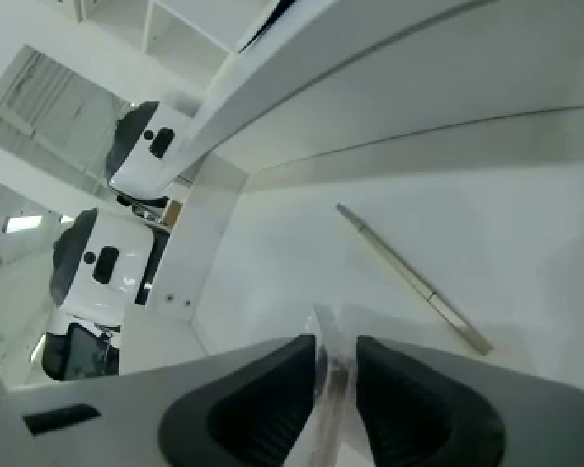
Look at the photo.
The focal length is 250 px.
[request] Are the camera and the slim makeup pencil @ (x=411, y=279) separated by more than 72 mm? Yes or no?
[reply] yes
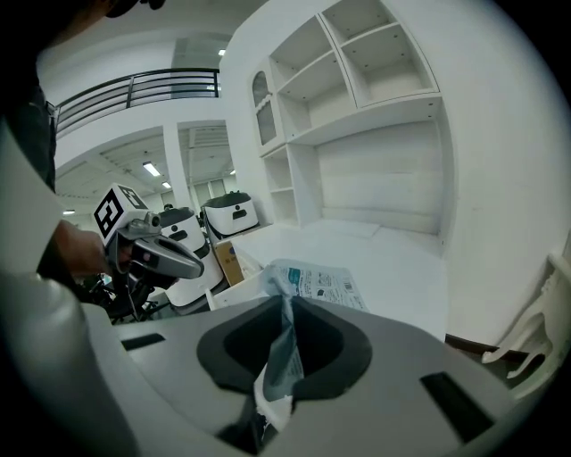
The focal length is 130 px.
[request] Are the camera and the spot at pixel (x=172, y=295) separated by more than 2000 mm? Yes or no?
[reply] no
